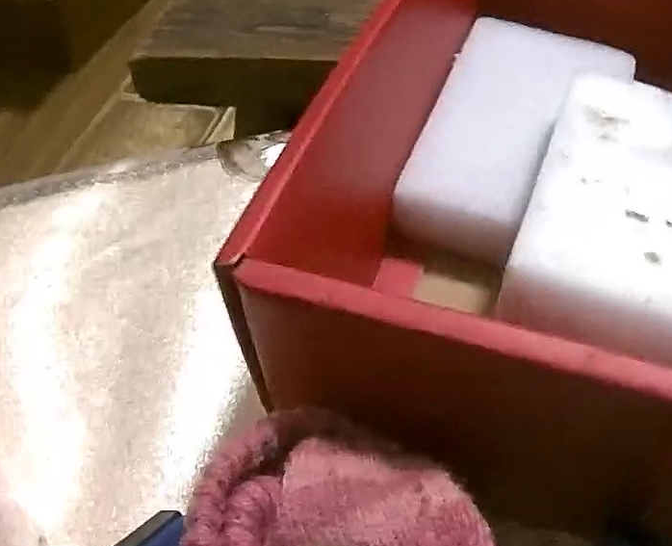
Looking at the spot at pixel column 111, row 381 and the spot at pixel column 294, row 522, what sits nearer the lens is the spot at pixel column 294, row 522.
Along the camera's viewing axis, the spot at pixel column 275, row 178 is 132 mm out.
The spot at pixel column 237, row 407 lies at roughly 178 mm from the camera.
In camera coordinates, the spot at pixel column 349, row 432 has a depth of 132 mm.
